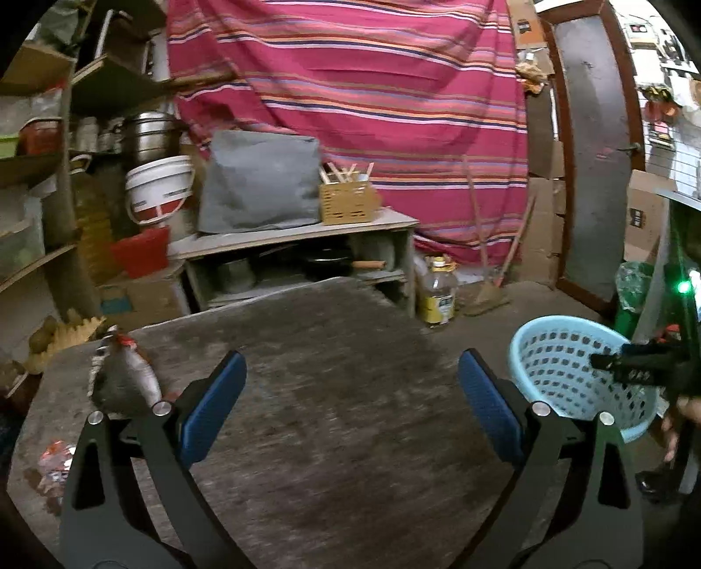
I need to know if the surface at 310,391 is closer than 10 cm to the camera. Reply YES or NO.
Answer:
NO
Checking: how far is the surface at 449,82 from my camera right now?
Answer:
The surface at 449,82 appears at a camera distance of 104.8 cm.
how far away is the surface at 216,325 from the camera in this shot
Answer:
Along the camera's viewing axis, the surface at 216,325 is 42.1 cm out.
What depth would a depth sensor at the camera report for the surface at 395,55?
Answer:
The z-distance from the camera to the surface at 395,55 is 90.9 cm.
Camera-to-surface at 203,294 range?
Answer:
Relative to the camera, the surface at 203,294 sits at a depth of 81.5 cm.
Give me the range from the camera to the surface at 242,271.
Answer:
The scene depth at the surface at 242,271 is 89.6 cm.
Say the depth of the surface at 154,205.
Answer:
From where the picture was taken, the surface at 154,205 is about 77.9 cm away.
